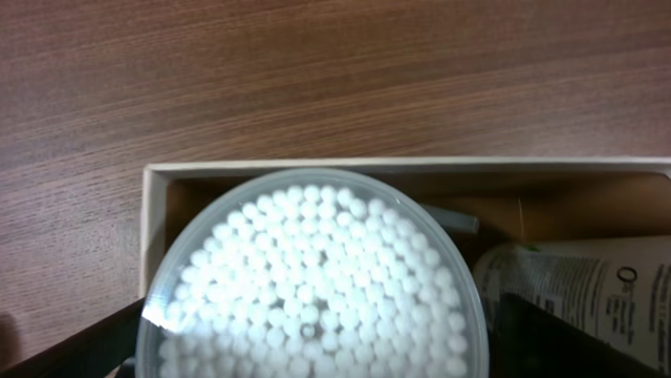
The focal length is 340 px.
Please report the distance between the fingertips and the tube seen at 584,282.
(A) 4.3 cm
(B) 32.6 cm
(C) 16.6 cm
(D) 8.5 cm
(D)
